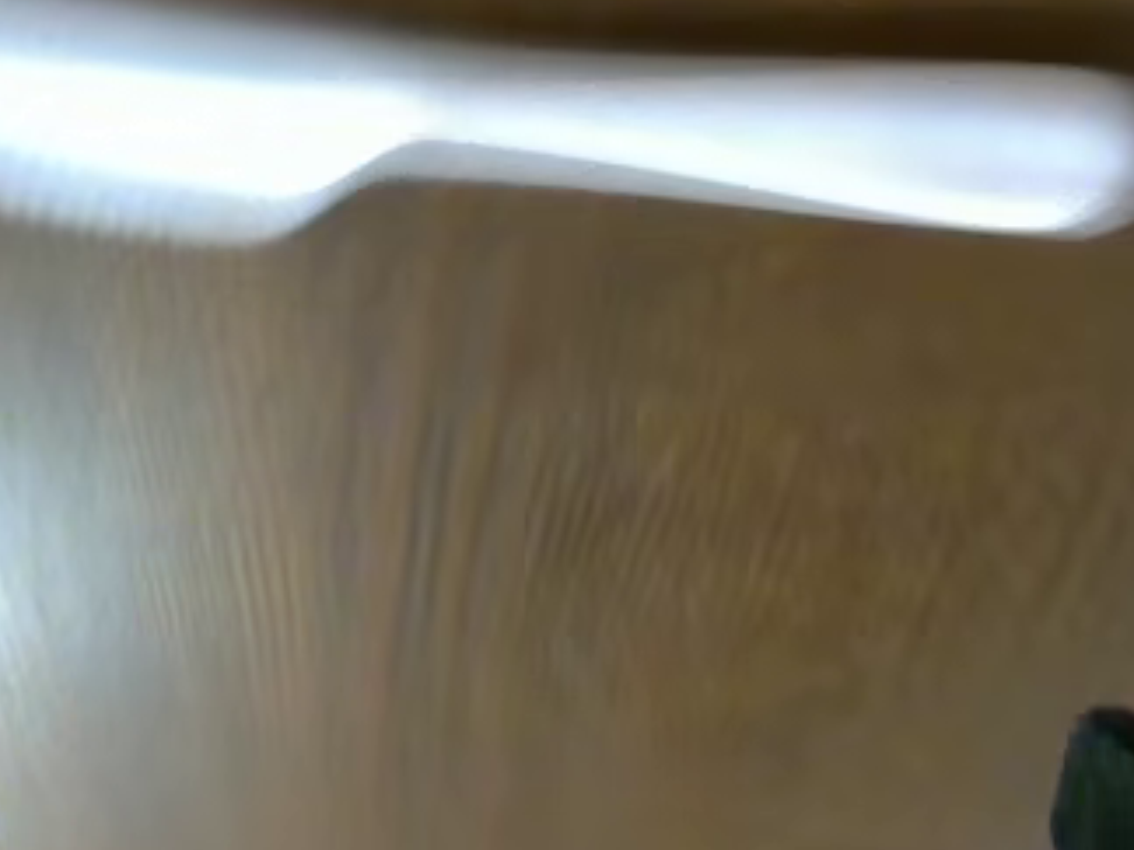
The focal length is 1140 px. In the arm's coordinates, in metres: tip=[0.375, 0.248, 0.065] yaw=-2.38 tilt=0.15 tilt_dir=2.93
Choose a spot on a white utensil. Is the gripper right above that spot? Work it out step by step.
White utensil: at (29, 92)
Where the gripper would land: (479, 328)
Error right in the picture ≈ -0.052 m
Error up in the picture ≈ 0.035 m
Picture right, in the arm's axes = (cos(yaw), sin(yaw)) = (cos(-2.38), sin(-2.38)) = (-0.724, -0.690)
Picture up, in the arm's axes = (-sin(yaw), cos(yaw)) = (0.690, -0.724)
Move = error right × picture right + error up × picture up = -0.052 × (-0.724, -0.690) + 0.035 × (0.690, -0.724) = (0.062, 0.011) m
New position = tip + move = (0.375, 0.248) + (0.062, 0.011) = (0.437, 0.259) m
Length of the move = √(0.062² + 0.011²) = 0.063 m
Lined up (within 0.02 m)? 0.063 ≥ 0.02, so no
